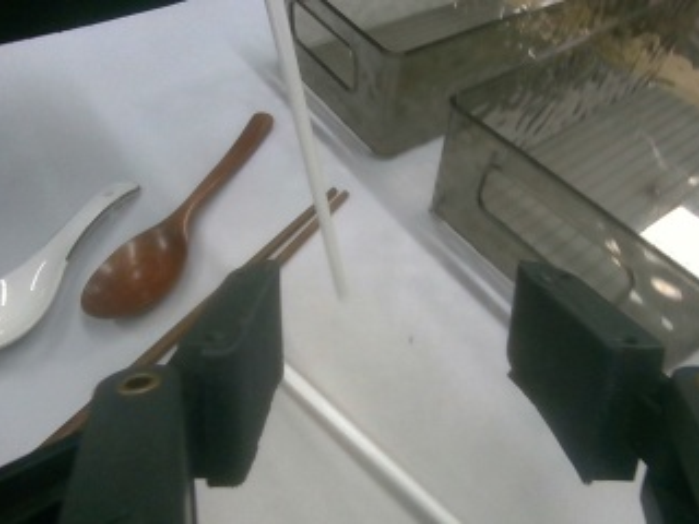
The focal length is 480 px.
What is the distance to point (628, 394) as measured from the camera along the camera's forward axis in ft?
0.228

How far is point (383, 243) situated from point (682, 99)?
0.278 metres

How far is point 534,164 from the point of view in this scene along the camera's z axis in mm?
203

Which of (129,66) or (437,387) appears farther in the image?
(129,66)

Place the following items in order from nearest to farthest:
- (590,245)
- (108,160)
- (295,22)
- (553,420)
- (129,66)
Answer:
(553,420) < (590,245) < (108,160) < (295,22) < (129,66)

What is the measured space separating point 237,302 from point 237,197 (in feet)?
0.729

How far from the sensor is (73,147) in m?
0.318

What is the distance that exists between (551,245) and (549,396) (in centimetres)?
15.1

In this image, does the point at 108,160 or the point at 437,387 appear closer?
the point at 437,387

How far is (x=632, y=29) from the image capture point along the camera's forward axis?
30.1 centimetres

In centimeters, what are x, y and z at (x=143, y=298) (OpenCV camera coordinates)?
(-10.2, 1.8, 23.6)

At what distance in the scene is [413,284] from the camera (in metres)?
0.258

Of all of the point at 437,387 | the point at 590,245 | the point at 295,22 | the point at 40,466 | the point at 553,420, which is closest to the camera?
the point at 40,466

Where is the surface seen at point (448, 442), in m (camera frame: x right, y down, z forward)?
(0.044, 0.079, 0.208)

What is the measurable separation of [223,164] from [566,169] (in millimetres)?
223

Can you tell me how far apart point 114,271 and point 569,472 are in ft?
0.762

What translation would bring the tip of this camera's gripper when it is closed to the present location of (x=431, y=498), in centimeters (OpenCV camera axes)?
(2.4, 9.1, 8.2)

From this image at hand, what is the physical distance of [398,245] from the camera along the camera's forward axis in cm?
27.4

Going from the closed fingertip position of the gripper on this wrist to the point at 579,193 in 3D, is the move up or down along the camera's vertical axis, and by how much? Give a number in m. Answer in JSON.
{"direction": "up", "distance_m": 0.035}

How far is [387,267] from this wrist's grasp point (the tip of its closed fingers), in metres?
0.153

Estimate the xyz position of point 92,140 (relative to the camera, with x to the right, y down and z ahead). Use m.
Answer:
(-0.174, -0.082, 0.322)

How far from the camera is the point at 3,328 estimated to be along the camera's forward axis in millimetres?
226

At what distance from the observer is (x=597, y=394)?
0.072 meters

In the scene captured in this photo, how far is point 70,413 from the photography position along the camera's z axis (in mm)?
213

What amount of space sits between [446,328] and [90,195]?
22.8cm

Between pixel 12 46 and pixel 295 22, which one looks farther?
pixel 12 46

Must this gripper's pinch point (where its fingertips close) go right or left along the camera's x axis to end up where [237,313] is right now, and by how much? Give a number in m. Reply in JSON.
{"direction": "left", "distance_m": 0.028}
